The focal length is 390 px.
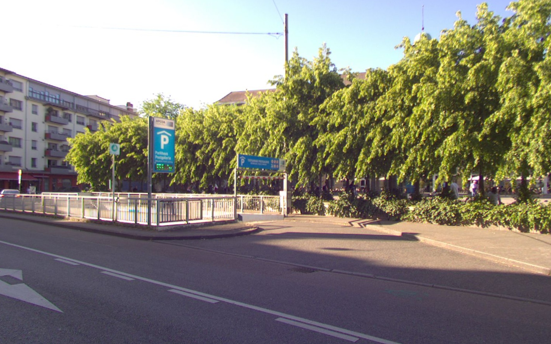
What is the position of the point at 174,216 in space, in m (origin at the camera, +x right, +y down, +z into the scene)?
(-3.63, 1.54, 13.65)

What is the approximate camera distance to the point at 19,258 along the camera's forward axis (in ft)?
26.2

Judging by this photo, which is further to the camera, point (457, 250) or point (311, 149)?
point (311, 149)

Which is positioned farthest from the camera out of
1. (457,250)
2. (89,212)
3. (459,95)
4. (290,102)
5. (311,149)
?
(290,102)

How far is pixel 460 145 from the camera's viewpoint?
12845 mm

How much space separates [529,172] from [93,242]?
13285 mm

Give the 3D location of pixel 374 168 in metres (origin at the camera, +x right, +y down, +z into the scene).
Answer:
(4.16, -0.13, 16.75)

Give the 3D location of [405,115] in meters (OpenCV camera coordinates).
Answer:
(5.01, -2.12, 15.50)

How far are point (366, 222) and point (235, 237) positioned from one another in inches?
244

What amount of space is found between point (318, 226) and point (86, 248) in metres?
9.21

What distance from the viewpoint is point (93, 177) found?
34.1 m

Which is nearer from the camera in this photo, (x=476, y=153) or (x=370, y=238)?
(x=370, y=238)

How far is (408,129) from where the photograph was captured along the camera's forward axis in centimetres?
1547

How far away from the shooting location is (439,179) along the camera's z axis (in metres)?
14.3

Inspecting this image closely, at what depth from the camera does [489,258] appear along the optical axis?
889 cm

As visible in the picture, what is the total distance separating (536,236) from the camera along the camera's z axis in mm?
11608

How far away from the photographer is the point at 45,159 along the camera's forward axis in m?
62.1

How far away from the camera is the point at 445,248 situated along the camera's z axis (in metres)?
10.3

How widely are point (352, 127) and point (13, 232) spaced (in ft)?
45.8

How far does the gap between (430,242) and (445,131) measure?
5292mm

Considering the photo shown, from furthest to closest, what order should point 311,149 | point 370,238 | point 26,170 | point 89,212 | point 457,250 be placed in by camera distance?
point 26,170 → point 311,149 → point 89,212 → point 370,238 → point 457,250

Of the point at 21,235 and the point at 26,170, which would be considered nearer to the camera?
the point at 21,235

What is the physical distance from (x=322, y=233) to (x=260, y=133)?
1017cm
